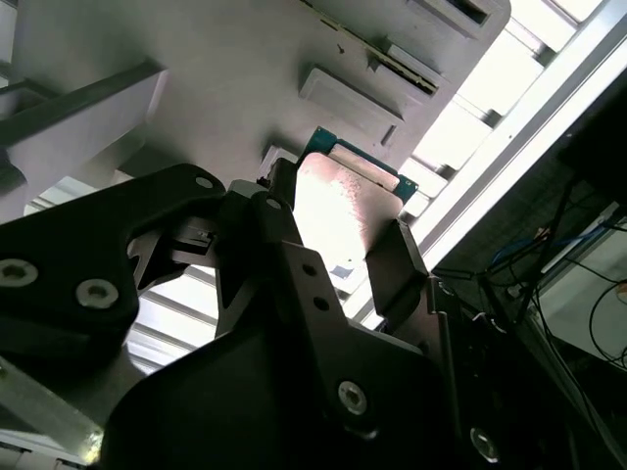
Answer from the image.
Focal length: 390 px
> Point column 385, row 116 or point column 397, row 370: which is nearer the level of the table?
Point column 385, row 116.
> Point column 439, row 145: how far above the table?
0.0 cm.
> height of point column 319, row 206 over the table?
9.6 cm.
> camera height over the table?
22.6 cm.
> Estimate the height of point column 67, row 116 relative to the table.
9.5 cm.
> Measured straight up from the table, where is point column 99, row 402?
19.1 cm.
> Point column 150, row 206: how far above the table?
14.7 cm.
